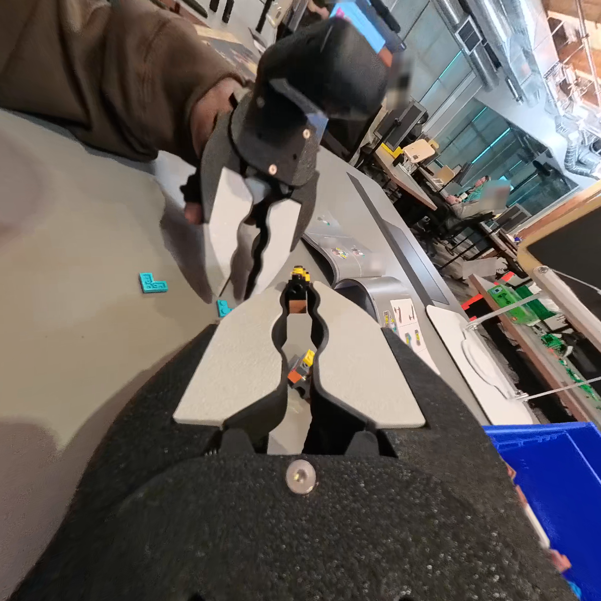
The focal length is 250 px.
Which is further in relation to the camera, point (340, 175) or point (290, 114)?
point (340, 175)

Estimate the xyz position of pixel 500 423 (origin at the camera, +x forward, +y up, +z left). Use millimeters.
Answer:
(366, -179, -289)

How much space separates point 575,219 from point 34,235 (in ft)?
2.253

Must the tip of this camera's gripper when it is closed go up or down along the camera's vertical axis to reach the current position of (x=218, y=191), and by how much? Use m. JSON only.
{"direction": "up", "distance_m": 0.068}

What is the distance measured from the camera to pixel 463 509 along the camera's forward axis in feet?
0.152

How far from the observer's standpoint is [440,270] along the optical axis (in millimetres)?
3792

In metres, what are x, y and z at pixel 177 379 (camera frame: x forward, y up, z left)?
(0.073, -0.023, 0.036)

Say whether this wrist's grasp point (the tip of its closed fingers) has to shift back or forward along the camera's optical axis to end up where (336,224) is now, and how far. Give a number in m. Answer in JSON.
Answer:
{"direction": "forward", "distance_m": 0.304}

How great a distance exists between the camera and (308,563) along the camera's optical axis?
4.0cm

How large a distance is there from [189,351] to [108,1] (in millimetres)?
303

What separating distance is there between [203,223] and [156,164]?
0.149 meters

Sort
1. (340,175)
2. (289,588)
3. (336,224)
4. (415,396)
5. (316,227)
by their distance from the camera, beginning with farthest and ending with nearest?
(340,175), (336,224), (316,227), (415,396), (289,588)

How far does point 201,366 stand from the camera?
7.8 centimetres

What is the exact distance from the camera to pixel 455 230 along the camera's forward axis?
3.770 metres

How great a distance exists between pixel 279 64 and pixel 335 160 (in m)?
0.643

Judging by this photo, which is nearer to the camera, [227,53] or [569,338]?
[227,53]

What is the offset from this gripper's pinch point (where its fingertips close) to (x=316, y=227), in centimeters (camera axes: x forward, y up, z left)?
(25.0, 10.6, -2.5)

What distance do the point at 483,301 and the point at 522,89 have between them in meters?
6.192

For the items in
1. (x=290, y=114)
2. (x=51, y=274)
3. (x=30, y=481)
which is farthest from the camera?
(x=290, y=114)

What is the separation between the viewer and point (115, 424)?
62 mm

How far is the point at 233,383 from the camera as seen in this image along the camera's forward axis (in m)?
0.073

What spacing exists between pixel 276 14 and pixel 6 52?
2.129 meters

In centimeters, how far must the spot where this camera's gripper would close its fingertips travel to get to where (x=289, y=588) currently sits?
11.9

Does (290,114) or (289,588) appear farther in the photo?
(290,114)

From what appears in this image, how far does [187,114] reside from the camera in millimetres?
214

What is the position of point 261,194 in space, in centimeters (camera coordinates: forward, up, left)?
(21.2, 8.9, 3.2)

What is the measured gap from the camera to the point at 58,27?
19.1 cm
